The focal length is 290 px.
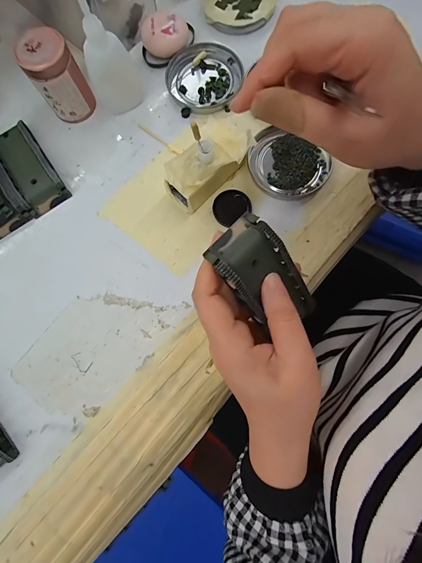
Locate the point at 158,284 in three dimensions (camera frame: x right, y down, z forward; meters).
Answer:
(-0.049, 0.003, 0.271)

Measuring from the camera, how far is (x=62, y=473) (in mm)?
239

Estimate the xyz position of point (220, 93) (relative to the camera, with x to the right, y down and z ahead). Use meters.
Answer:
(0.010, -0.197, 0.305)

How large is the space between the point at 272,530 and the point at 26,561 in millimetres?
192

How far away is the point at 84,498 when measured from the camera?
231mm

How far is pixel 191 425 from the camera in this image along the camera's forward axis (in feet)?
0.807

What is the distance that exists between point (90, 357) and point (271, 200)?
0.222 meters

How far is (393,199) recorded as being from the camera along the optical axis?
217mm

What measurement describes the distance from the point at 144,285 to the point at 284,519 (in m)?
0.209

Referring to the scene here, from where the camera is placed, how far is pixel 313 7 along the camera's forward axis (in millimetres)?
150

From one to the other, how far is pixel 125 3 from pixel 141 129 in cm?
12.4

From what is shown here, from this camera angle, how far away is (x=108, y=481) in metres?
0.236

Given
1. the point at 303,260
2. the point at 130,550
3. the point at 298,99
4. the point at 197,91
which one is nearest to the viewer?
the point at 298,99

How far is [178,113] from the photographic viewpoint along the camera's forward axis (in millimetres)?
304

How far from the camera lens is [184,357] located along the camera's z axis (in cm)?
25.4

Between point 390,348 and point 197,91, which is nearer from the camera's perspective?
point 390,348

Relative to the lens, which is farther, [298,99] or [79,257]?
[79,257]

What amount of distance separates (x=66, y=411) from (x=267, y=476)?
175 mm

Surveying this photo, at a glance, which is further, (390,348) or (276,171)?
(276,171)

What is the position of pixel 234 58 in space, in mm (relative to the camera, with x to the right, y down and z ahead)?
(25, -236, 308)

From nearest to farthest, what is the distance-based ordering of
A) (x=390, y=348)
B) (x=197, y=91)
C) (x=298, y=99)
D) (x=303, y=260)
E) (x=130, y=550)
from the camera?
(x=298, y=99) → (x=390, y=348) → (x=303, y=260) → (x=197, y=91) → (x=130, y=550)

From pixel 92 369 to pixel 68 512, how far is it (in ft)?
0.350

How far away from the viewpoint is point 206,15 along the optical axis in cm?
32.0
